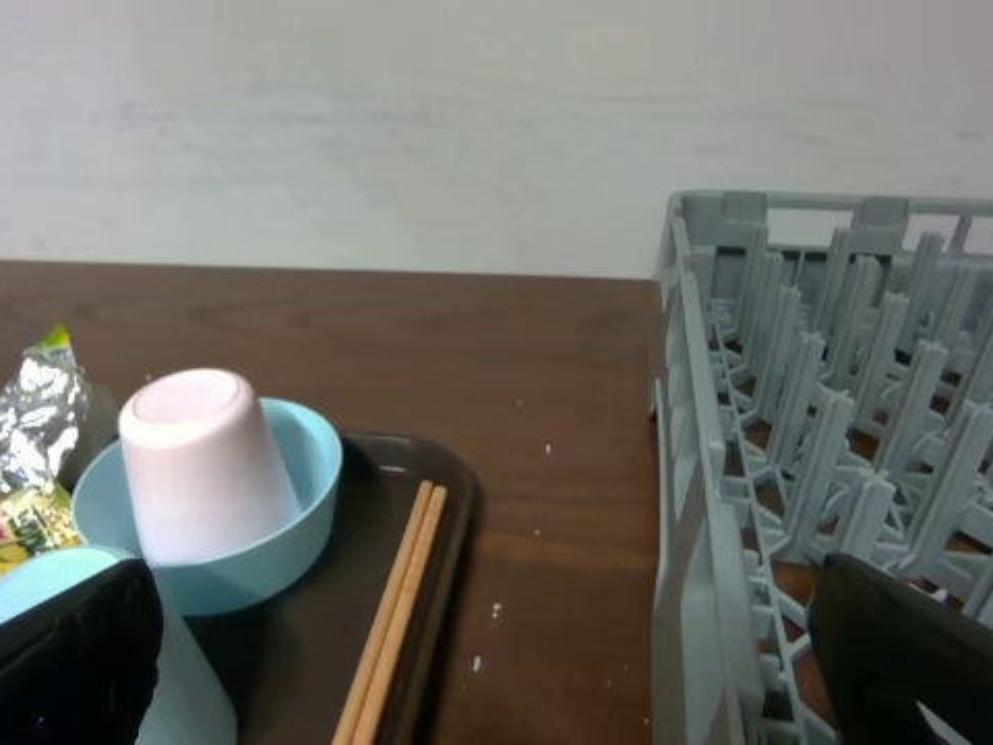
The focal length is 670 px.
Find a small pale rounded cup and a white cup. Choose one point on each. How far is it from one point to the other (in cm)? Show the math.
Small pale rounded cup: pixel (178, 704), depth ≈ 21.7 cm
White cup: pixel (207, 472), depth ≈ 27.5 cm
Gap in the image plane ≈ 6.8 cm
Depth gap = 27.5 − 21.7 = 5.8 cm
Total distance = √(gap in the image plane² + depth gap²) = √(6.8² + 5.8²) = 8.9 cm
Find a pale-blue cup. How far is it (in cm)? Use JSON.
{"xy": [216, 586], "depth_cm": 28.1}
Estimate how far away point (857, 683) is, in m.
0.085
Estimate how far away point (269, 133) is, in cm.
58.8
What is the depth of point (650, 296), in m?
0.575
